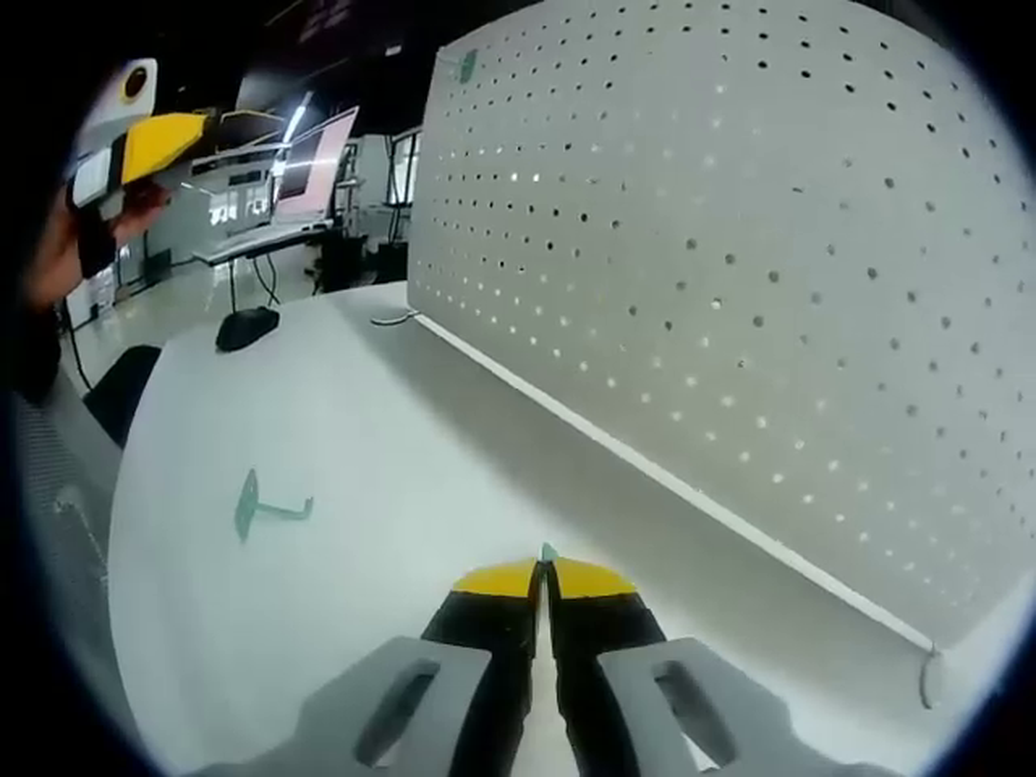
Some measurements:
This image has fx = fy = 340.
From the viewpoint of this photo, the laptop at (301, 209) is 51 cm away.
